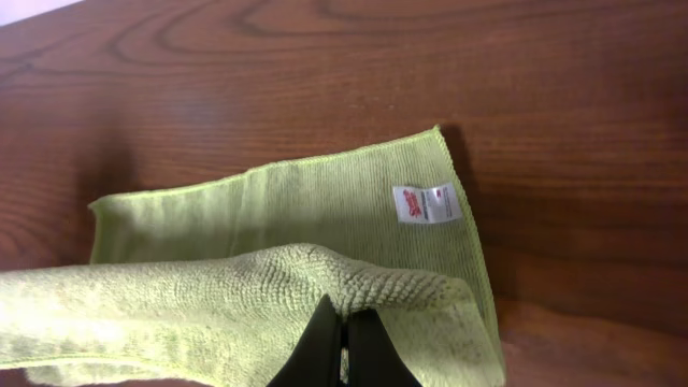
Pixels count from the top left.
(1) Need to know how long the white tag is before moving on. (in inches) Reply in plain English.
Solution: The span of the white tag along its longest direction is 1.4 inches.
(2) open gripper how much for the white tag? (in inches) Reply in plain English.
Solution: A gripper closing on the white tag needs an opening of about 0.8 inches.
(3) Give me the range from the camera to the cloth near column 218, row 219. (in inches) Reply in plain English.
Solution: The camera is separated from the cloth near column 218, row 219 by 10.0 inches.
